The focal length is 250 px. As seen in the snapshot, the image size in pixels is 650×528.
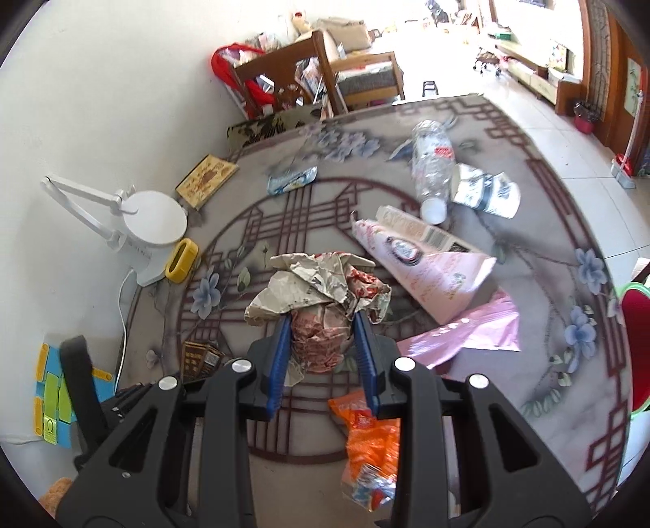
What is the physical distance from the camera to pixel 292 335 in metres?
0.12

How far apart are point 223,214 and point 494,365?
1.699 ft

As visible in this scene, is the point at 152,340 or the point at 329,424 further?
the point at 152,340

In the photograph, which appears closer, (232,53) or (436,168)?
(436,168)

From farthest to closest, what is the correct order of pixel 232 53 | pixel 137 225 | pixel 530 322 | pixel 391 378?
pixel 232 53 > pixel 137 225 > pixel 530 322 > pixel 391 378

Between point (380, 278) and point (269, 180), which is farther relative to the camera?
point (269, 180)

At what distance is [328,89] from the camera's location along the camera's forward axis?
76.8cm

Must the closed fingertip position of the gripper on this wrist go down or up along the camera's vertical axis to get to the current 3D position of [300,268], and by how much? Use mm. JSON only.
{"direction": "up", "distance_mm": 29}

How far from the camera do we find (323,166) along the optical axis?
17.68 inches

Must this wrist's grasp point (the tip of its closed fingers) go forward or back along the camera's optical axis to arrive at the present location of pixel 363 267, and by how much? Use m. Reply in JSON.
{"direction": "forward", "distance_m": 0.026}

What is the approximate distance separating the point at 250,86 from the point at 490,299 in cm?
110.7

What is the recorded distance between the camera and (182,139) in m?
0.69

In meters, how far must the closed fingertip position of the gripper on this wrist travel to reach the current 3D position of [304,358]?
0.02

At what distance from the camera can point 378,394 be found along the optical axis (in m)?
0.07

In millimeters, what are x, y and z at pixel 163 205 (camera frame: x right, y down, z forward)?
(-366, -113, 484)

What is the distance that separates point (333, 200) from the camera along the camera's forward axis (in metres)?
0.39

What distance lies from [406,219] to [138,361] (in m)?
0.53

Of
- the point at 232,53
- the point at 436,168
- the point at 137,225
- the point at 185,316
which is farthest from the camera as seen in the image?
the point at 232,53

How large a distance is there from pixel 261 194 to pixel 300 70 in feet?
2.25

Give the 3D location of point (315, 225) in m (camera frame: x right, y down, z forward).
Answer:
(-0.012, -0.045, 0.374)

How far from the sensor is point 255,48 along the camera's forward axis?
907mm

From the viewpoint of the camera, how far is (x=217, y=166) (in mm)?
621

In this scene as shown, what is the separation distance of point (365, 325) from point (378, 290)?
0.04 m

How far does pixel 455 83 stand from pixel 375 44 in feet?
3.87

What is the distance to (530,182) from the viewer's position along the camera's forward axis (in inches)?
10.72

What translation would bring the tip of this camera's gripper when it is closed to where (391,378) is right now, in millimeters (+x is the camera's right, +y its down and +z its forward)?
(21, 4, -56)

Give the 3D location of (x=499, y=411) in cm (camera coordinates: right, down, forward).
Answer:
(5.1, 4.5, 4.8)
